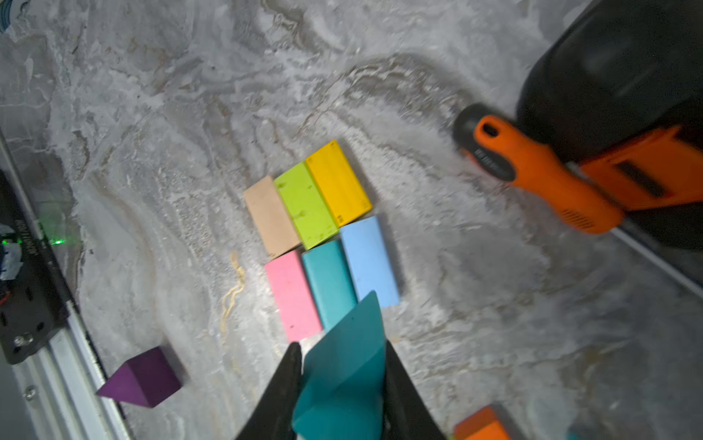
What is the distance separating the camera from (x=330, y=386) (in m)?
0.074

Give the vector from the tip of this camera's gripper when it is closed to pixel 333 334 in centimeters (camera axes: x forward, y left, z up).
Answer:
(-0.1, 0.4, 0.8)

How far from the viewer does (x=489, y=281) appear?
0.175 metres

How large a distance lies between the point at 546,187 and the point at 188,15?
34.2 centimetres

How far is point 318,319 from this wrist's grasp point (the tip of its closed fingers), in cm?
9.2

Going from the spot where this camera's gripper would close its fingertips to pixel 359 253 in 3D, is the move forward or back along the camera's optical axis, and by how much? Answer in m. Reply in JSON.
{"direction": "forward", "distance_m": 0.087}

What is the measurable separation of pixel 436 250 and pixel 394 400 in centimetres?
12.9

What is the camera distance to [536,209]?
173 mm

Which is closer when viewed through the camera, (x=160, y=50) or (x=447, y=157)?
(x=447, y=157)

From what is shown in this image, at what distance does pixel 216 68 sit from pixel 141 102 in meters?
0.087

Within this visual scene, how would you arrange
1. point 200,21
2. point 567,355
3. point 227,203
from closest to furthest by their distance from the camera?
point 567,355 < point 227,203 < point 200,21

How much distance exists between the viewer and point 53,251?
0.829 ft

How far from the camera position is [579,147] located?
0.465ft

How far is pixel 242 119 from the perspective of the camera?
0.224m

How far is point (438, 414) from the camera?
17.3 cm

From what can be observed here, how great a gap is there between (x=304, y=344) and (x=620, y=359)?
212 mm

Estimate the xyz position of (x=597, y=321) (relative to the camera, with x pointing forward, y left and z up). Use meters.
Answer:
(0.161, -0.169, -0.065)

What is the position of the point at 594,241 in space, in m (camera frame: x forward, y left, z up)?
(0.165, -0.171, -0.016)

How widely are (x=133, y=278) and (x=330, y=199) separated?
0.204m

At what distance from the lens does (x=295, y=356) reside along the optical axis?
3.34 inches

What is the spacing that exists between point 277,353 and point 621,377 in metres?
0.234

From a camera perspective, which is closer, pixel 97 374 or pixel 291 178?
pixel 291 178

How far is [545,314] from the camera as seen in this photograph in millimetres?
167

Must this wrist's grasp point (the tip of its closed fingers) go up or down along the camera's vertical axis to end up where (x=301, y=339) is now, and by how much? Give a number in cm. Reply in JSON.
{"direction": "down", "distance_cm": 3.6}

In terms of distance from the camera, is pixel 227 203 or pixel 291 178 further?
pixel 227 203

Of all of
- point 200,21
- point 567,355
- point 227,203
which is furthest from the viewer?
point 200,21

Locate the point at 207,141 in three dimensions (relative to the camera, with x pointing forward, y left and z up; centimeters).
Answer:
(22.9, 12.4, 6.4)
